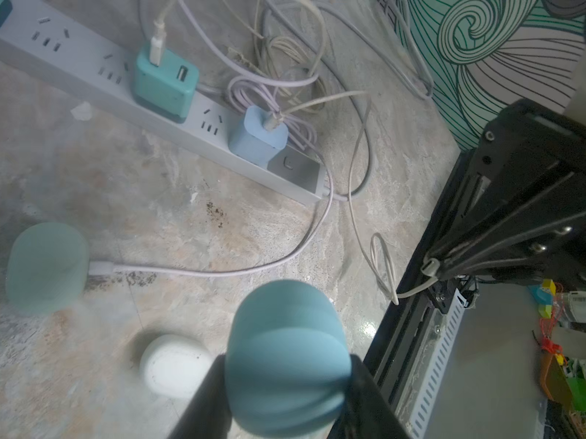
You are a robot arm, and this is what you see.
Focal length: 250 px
the surface at (x=118, y=352) vs the surface at (x=304, y=307) closest: The surface at (x=304, y=307).
estimated depth of the surface at (x=164, y=296): 22.1 cm.
range the surface at (x=394, y=285) to the surface at (x=164, y=296): 31.1 cm.
the surface at (x=51, y=76) distance from the surface at (x=118, y=352): 21.7 cm.
camera range to the surface at (x=394, y=285): 37.5 cm.
the surface at (x=217, y=340) distance from the surface at (x=545, y=248): 25.7 cm.
